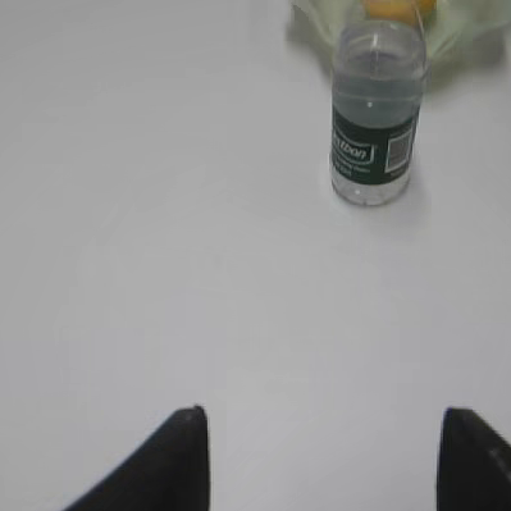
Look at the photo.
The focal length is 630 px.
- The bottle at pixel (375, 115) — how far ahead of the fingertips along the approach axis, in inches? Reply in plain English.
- The remaining forward travel before the fingers are even with the bottle at pixel (375, 115) is 11.8 in.
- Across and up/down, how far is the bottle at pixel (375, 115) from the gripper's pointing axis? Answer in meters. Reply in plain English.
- The sideways and vertical offset from the gripper's axis to the bottle at pixel (375, 115) is 0.037 m right and 0.034 m up.
